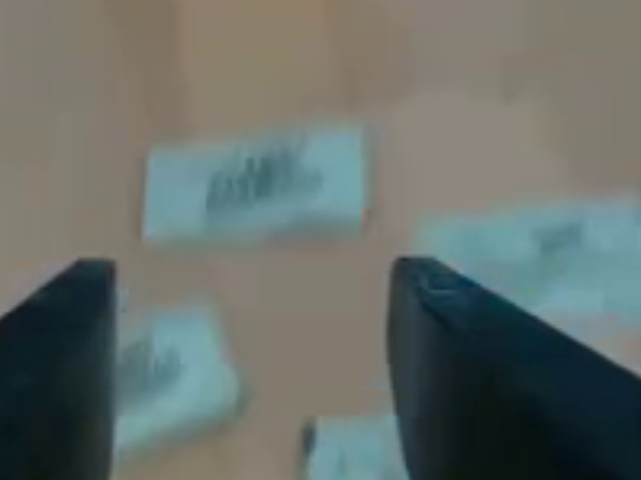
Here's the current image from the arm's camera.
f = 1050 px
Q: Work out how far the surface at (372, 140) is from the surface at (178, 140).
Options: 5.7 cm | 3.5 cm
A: 5.7 cm
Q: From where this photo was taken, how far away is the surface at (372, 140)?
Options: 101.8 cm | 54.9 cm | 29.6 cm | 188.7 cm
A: 29.6 cm
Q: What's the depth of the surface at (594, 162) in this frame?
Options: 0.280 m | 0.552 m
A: 0.280 m
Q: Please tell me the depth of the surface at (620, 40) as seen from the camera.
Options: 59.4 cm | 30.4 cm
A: 30.4 cm
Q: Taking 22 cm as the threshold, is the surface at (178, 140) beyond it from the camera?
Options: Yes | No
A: Yes
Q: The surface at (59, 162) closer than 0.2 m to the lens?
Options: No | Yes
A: No
